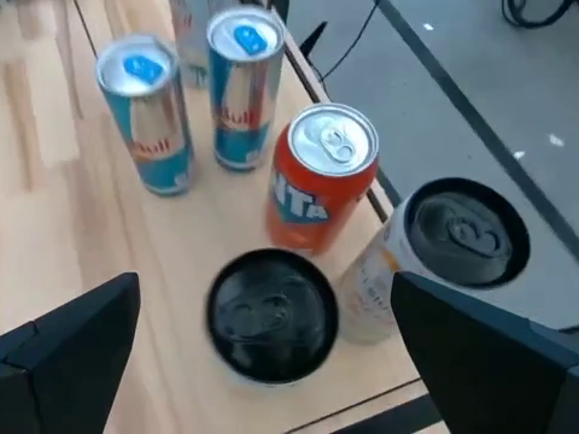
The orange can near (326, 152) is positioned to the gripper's right.
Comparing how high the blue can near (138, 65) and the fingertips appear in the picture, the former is higher.
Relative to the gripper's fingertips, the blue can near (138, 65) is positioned 7 cm left, 6 cm up and 17 cm forward.
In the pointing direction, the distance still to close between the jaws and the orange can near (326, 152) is 14 cm.
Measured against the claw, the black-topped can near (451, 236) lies right.
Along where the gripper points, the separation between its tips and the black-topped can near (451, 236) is 6 cm.
